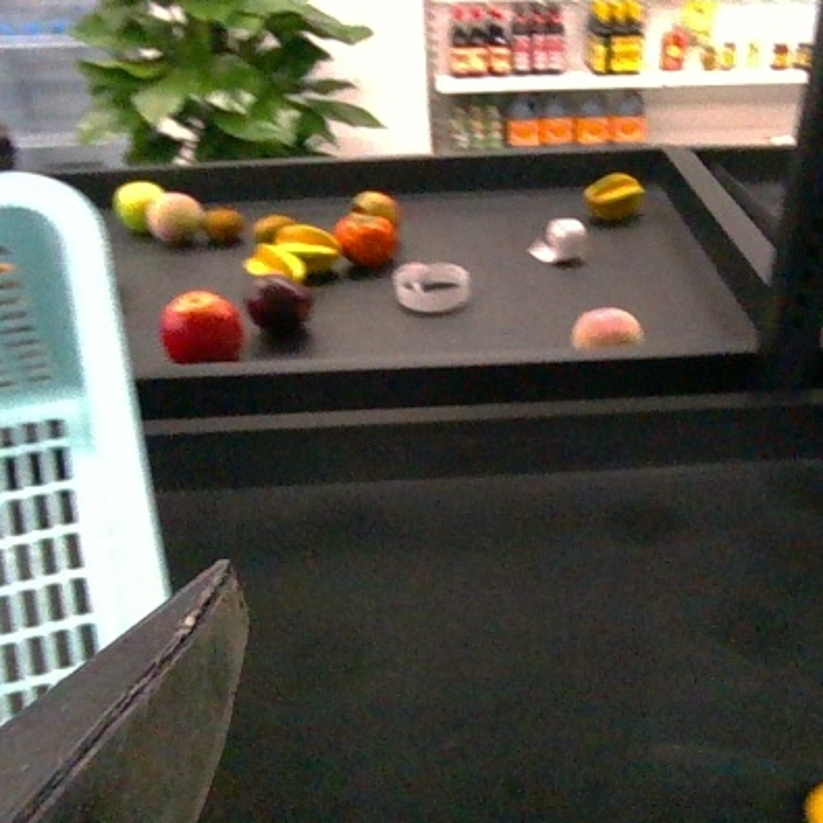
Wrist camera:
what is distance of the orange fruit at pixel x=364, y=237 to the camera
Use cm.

121.3 cm

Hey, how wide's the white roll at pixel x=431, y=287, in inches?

4.1 in

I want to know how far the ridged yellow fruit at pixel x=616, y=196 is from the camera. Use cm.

133.5 cm

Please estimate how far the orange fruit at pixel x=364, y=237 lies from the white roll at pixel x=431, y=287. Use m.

0.147 m

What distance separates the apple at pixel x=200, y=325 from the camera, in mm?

983 mm

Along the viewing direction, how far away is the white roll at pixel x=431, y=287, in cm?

114.8 cm

